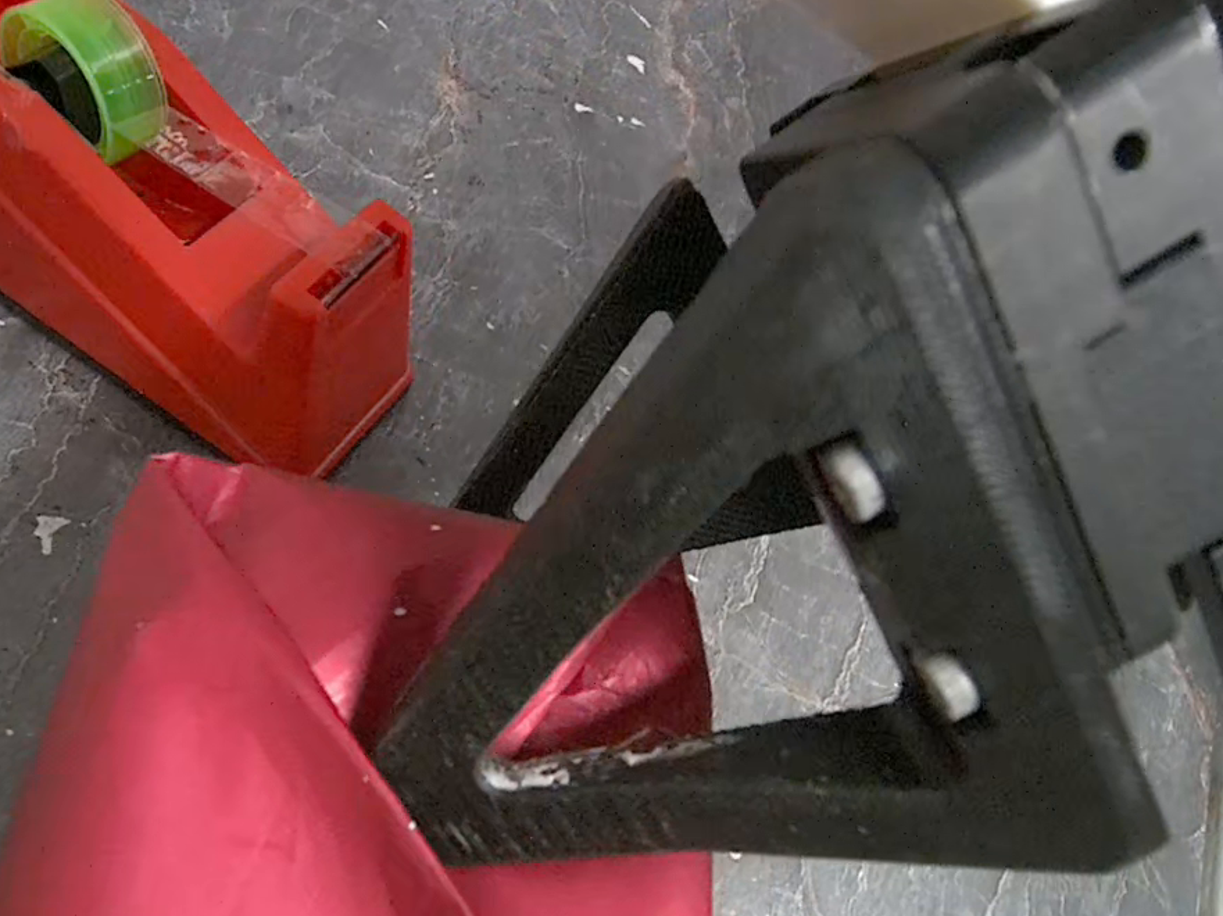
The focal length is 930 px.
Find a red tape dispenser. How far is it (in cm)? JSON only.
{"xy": [54, 147], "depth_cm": 22.0}
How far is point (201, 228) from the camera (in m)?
0.25
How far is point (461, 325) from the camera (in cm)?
31.9
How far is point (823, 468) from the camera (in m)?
0.08
